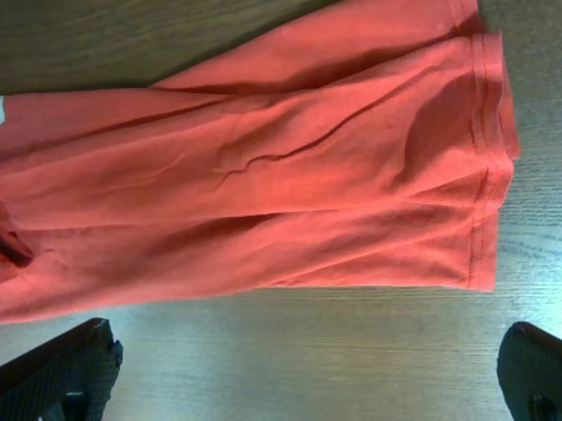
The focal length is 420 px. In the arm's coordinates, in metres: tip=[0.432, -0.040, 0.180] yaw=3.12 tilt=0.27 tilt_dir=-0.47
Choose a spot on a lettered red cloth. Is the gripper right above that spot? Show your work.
Lettered red cloth: pixel (302, 167)
Going straight down, the gripper lands at: (374, 168)
Gap right in the image: about -0.044 m
Gap up in the image: about -0.002 m
Image right, in the arm's axes = (cos(yaw), sin(yaw)) = (cos(3.12), sin(3.12)) = (-1.000, 0.022)
Image up, in the arm's axes = (-sin(yaw), cos(yaw)) = (-0.022, -1.000)
Move = gap right * image right + gap up * image up = -0.044 * (-1.000, 0.022) + (-0.002) * (-0.022, -1.000) = (0.044, 0.001) m
Target = tip + move = (0.432, -0.040) + (0.044, 0.001) = (0.476, -0.039) m
Distance to move = sqrt(0.044^2 + 0.001^2) = 0.044 m
Lined up (within 0.02 m)? 0.044 >= 0.02, so no
